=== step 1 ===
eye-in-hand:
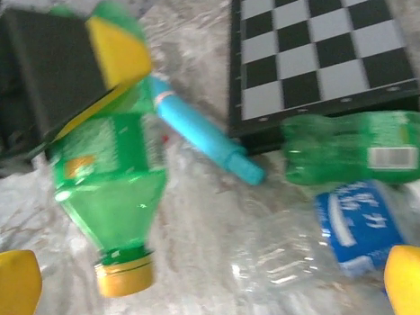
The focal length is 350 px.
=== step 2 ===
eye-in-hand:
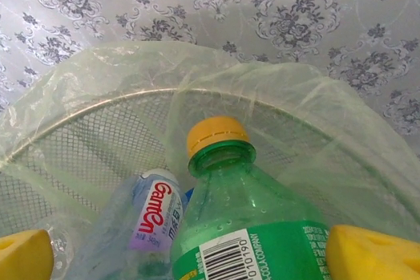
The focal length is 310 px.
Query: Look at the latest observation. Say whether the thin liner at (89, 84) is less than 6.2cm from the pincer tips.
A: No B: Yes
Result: A
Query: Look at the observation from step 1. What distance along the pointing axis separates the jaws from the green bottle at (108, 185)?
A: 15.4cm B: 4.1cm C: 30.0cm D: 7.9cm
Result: D
